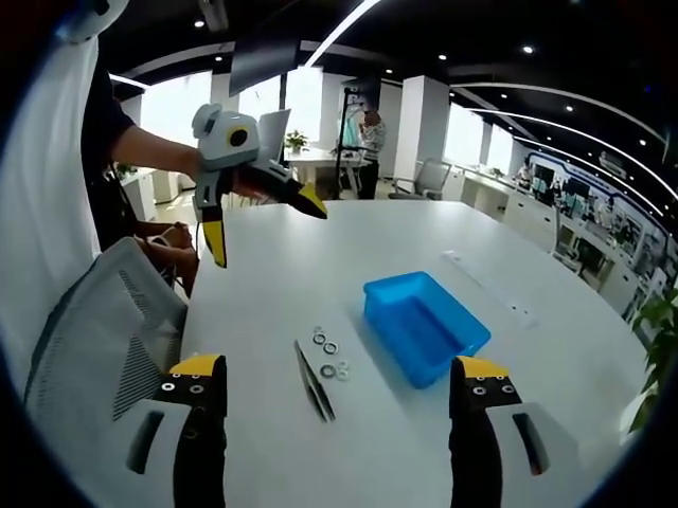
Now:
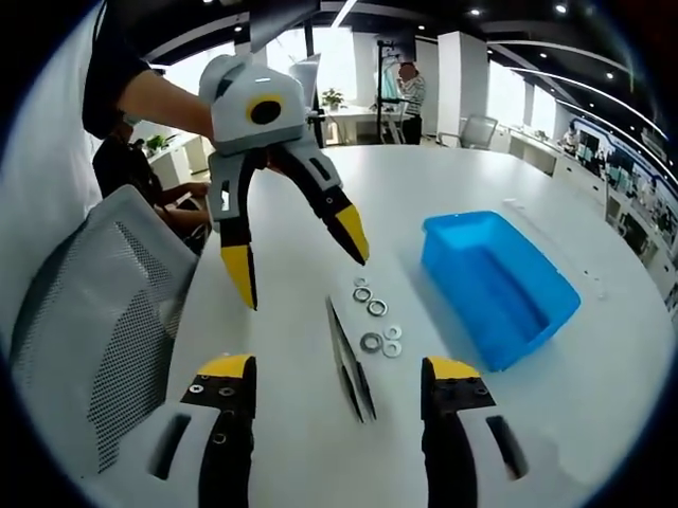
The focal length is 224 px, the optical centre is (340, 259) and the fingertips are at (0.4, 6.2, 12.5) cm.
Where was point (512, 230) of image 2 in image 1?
[436, 285]
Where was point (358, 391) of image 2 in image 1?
[321, 401]
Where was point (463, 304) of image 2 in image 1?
[395, 343]
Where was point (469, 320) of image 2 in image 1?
[399, 354]
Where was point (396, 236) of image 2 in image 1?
[345, 293]
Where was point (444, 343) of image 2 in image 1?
[380, 371]
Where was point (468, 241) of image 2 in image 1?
[401, 296]
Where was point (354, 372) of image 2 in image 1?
[318, 390]
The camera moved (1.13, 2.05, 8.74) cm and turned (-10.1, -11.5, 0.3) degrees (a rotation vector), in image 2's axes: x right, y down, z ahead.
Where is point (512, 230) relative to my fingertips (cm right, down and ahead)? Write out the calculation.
In image 1: (436, 285)
Lens distortion: too large to triangulate
Depth ≈ 21.1 cm
Right of the camera ≈ 20.8 cm
Down from the camera ≈ -3.5 cm
From the fingertips = (right, down, depth) - fingertips = (20.8, -3.5, 21.1) - (0.4, 6.2, 12.5) = (20.4, -9.7, 8.6) cm
Is that point where the fingertips would close? no
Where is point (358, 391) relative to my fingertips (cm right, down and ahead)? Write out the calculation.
In image 1: (321, 401)
Lens distortion: too large to triangulate
Depth ≈ 14.6 cm
Right of the camera ≈ 1.4 cm
Down from the camera ≈ 9.8 cm
From the fingertips = (right, down, depth) - fingertips = (1.4, 9.8, 14.6) - (0.4, 6.2, 12.5) = (1.0, 3.6, 2.1) cm
Is that point where the fingertips would close? no
